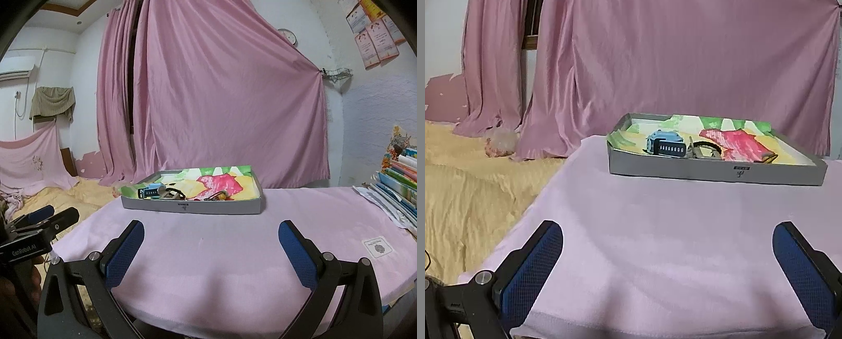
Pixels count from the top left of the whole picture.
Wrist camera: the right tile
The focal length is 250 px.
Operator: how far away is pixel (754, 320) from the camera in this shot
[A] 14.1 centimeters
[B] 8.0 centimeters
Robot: A
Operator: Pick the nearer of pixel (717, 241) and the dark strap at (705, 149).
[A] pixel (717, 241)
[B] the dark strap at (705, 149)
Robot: A
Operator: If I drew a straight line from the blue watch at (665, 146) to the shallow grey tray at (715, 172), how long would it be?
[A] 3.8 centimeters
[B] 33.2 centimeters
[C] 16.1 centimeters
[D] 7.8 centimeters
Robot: D
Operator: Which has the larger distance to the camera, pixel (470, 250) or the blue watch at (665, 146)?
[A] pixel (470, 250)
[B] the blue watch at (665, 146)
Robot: A
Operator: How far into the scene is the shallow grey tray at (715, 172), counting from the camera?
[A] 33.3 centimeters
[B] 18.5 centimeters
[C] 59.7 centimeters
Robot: A
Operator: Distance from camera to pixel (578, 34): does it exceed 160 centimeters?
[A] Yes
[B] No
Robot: B
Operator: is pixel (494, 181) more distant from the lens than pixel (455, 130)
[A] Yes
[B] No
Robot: B
